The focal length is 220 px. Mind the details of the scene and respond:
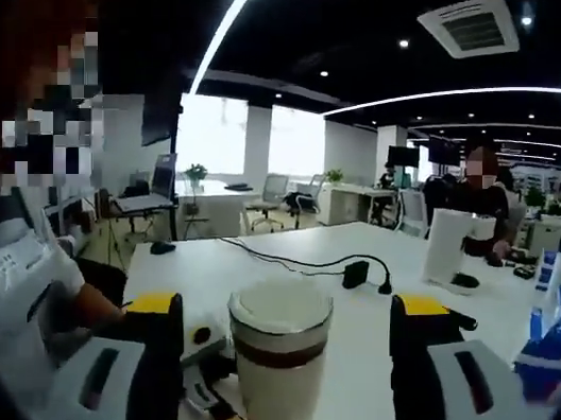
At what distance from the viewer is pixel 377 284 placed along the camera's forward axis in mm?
555

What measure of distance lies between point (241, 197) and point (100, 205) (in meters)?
2.835

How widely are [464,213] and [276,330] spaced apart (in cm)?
62.7

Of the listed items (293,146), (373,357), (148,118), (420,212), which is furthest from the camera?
(293,146)

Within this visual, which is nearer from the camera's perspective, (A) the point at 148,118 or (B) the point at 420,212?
(A) the point at 148,118

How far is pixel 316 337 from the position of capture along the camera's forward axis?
0.354ft

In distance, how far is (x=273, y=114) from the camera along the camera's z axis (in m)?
5.279

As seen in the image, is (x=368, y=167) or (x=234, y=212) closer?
(x=234, y=212)

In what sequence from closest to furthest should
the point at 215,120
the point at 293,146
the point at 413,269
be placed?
the point at 413,269
the point at 215,120
the point at 293,146

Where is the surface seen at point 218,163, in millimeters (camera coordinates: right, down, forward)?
(-1389, -1021, 4794)

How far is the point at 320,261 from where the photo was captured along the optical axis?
2.392 feet

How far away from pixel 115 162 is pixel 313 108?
492.1 cm

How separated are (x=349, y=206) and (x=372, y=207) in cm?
45.7

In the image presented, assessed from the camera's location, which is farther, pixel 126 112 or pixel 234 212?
pixel 126 112

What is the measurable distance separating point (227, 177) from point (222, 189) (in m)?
2.163

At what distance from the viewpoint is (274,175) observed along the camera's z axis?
13.332ft

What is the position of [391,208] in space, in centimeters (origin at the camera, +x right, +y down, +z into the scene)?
(220.3, -0.8, 407.4)

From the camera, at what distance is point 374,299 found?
47.9 cm

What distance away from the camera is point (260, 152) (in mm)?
5264

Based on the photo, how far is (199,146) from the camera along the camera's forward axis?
176.49 inches

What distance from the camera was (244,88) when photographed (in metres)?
4.653

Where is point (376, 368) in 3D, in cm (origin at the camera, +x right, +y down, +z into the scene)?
(15.0, 25.6, 26.6)

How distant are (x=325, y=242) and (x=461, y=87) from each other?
428.9cm
